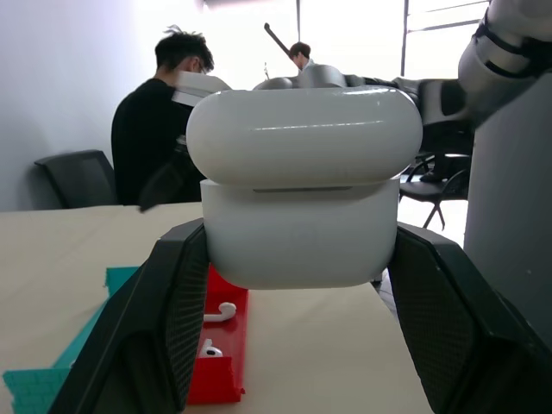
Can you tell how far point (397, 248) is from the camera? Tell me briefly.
Looks like 9.0 cm.

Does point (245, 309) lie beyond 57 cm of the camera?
no

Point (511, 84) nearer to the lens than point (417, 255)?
no

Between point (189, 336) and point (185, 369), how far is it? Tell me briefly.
Best guess: 0.7 cm.

